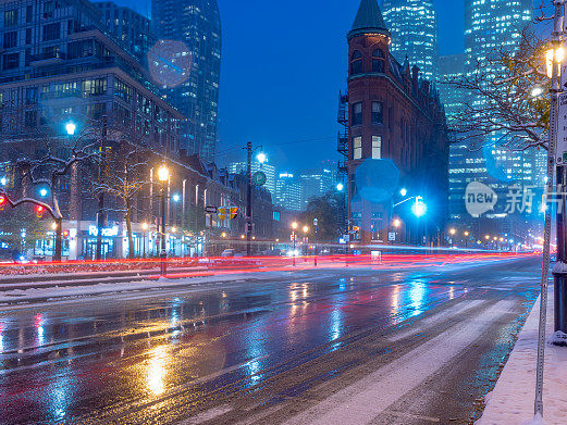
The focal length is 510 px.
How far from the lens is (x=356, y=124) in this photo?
6532 cm

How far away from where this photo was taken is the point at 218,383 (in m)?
6.72

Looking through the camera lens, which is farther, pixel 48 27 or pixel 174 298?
pixel 48 27

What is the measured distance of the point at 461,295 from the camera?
772 inches

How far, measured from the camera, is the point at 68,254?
2090 inches

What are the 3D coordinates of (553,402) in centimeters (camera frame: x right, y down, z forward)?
(302, 213, 589)

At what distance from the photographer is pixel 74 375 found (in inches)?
274

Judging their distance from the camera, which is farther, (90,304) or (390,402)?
(90,304)

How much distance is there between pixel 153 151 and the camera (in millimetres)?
46141

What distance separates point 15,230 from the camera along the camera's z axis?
1931 inches

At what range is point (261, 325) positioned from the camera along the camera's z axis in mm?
11523

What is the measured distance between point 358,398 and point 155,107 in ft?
254

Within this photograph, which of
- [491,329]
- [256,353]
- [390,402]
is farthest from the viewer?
[491,329]

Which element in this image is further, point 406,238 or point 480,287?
point 406,238

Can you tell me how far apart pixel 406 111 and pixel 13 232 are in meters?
54.0

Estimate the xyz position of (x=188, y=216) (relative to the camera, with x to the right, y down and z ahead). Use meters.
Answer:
(-13.03, 0.57, 70.12)

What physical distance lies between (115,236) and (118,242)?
1.45 meters

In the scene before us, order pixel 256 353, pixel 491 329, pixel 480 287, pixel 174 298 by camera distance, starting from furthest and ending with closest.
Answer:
pixel 480 287 → pixel 174 298 → pixel 491 329 → pixel 256 353

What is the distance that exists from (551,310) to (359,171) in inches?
1969

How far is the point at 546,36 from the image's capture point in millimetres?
10387

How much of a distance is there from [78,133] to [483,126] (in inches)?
2066

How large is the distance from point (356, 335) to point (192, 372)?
4.27 m

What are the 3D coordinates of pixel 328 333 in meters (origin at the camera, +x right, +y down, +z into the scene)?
(0.91, 2.48, 10.64)
